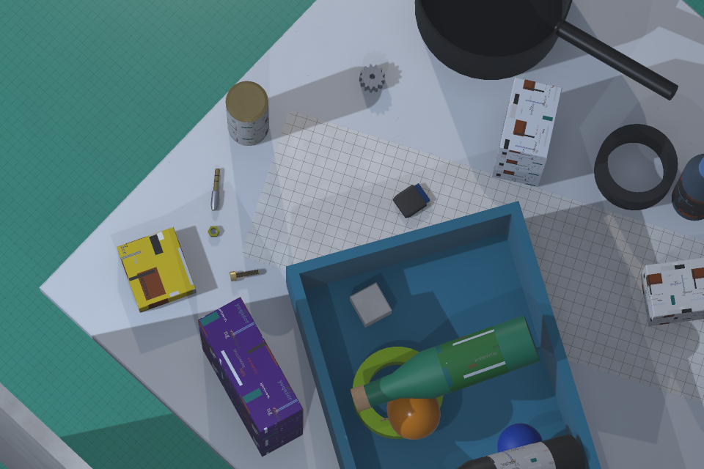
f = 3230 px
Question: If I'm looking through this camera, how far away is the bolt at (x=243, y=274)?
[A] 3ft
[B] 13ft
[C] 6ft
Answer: [B] 13ft

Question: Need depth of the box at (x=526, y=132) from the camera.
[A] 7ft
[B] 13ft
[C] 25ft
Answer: [B] 13ft

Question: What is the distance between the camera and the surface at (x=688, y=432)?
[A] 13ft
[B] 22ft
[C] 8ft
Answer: [A] 13ft

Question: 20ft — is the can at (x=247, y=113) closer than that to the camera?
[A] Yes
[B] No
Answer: [A] Yes

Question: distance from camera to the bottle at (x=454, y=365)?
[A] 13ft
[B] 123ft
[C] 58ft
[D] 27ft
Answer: [A] 13ft

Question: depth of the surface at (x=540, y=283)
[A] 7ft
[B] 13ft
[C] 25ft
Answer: [B] 13ft

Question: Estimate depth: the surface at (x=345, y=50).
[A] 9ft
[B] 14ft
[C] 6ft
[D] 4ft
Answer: [B] 14ft

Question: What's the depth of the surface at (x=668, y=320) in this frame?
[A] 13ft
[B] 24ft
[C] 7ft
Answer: [A] 13ft

